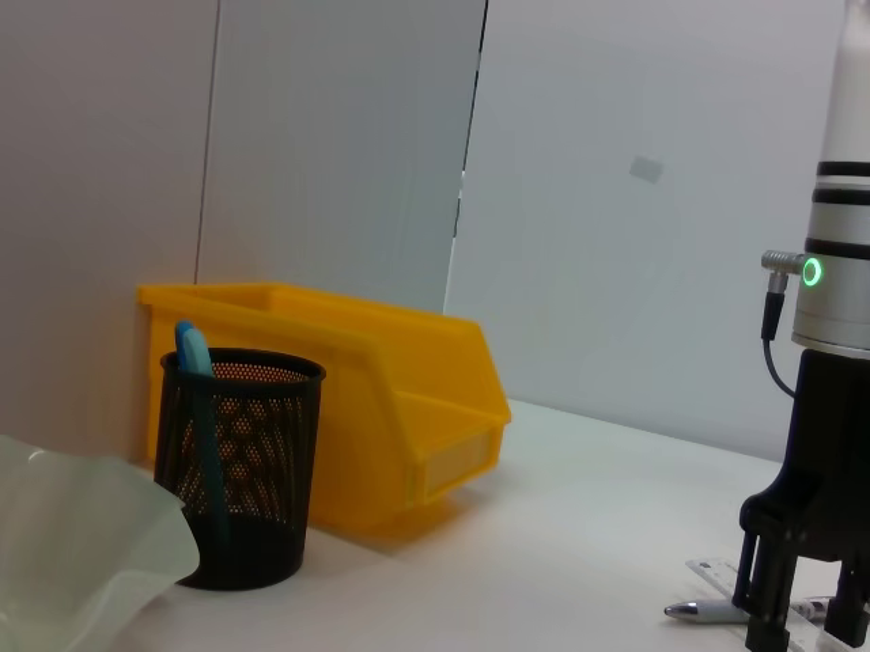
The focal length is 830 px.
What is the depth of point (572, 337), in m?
0.90
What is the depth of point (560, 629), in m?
0.41
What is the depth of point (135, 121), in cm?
51.4
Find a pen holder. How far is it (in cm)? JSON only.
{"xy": [239, 462], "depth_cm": 40.2}
